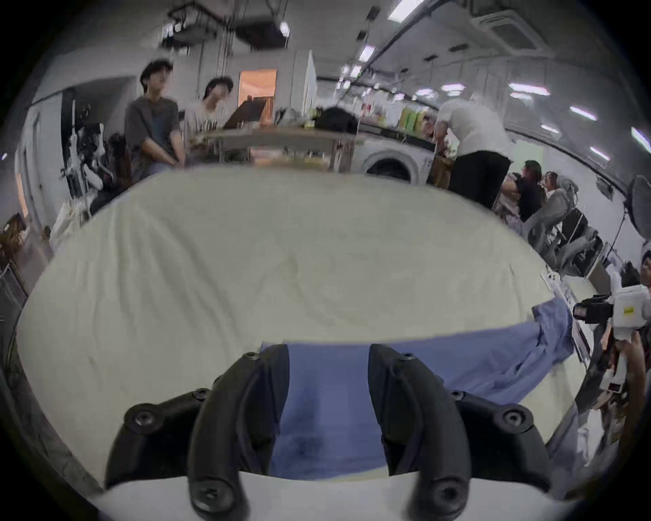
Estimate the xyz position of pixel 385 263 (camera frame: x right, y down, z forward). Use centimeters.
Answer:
(11.0, 0.4, 34.8)

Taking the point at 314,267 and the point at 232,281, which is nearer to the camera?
the point at 232,281

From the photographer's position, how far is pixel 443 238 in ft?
1.528

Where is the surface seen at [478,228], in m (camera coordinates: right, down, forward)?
(0.605, -0.131, 0.604)

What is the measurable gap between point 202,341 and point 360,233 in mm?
356

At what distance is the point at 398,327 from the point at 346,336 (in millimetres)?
77

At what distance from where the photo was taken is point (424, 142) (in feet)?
3.429

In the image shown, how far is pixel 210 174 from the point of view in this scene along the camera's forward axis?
0.658 m

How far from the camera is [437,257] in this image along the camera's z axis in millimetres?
390

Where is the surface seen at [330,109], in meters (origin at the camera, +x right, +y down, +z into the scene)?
(0.026, -0.917, 0.937)

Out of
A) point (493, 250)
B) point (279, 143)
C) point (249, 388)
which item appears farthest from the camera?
point (279, 143)

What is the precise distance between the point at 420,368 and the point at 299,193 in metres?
0.558

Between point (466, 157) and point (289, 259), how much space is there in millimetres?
1307

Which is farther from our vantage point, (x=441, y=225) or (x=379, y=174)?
(x=379, y=174)

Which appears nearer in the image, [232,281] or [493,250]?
[232,281]

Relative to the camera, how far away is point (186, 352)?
0.567 ft

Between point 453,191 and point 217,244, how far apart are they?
1.377 m

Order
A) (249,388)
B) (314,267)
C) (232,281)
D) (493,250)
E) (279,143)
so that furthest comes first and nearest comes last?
(279,143) > (493,250) > (314,267) > (232,281) > (249,388)

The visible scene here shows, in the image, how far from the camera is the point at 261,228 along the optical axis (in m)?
0.380

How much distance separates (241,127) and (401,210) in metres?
0.900

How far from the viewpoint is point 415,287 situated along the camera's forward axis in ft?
1.015

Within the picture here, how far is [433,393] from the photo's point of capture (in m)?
0.055

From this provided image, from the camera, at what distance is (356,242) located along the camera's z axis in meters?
0.387
